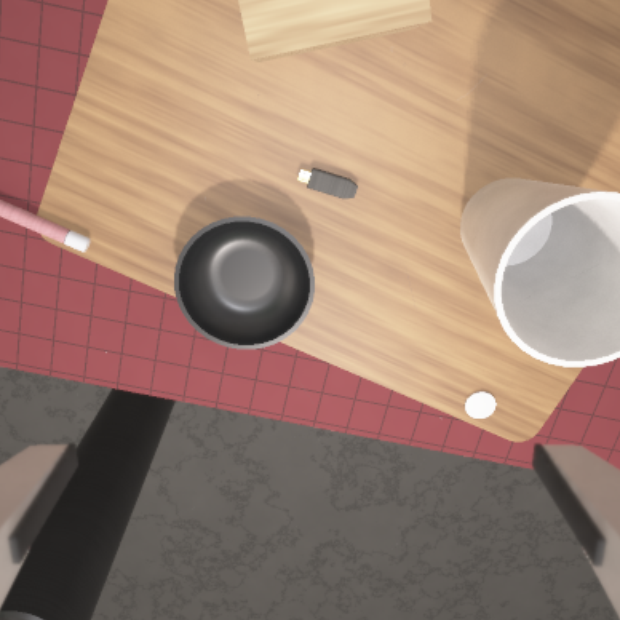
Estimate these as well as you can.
Question: What is the current distance between the fingertips and the bowl @ (243,283)? A rough figure will do.
Answer: 29 cm

Question: to reach the plug the gripper should move how much each direction in its frame
A rough figure will do.
Answer: 2 cm right, then 1 cm up, then 27 cm forward

Question: Approach-axis distance from fingertips to the coin, please. A rough figure will do.
Answer: 28 cm

Question: What's the remaining forward stroke to the cup? A rough figure will do.
Answer: 24 cm

Question: What's the approach distance from the fingertips to the spot at (174,238)? A rough figure will do.
Answer: 28 cm

Question: Could you tell me how far to the left or right the coin is from the fingers? A rough figure will do.
Answer: 13 cm right

